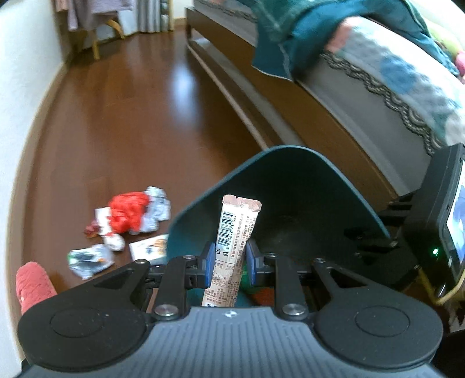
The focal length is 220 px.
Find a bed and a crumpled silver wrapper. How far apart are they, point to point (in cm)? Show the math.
Bed: pixel (377, 87), depth ≈ 25.2 cm
Crumpled silver wrapper: pixel (155, 213), depth ≈ 49.3 cm
Gap across the image ≈ 45.6 cm
Depth gap = 49.3 - 25.2 = 24.1 cm
Straight-line distance = √(gap across the image² + depth gap²) = √(45.6² + 24.1²) = 51.6 cm
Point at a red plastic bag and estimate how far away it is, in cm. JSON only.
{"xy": [127, 212], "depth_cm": 44.7}
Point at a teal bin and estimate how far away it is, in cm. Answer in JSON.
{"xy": [290, 180], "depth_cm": 29.5}
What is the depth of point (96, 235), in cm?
46.9
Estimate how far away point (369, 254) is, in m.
0.195
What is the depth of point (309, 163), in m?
0.256
